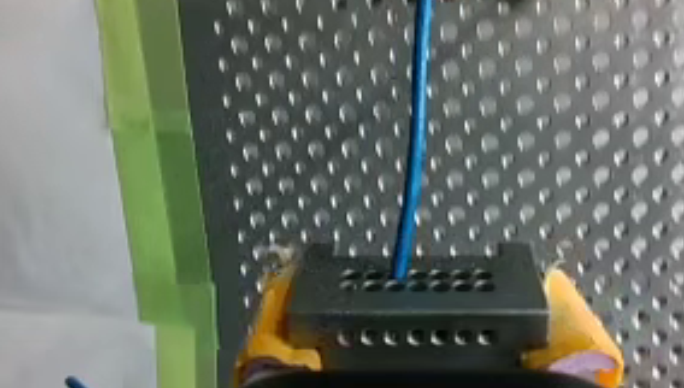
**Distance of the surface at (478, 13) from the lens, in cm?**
Close to 38 cm.

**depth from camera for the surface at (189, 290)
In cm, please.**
Maybe 46 cm.

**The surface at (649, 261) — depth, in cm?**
39 cm.

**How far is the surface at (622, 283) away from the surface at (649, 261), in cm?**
Estimated: 2 cm.

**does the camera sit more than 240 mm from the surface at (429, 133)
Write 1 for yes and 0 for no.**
1

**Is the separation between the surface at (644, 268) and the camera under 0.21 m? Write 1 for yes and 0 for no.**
0

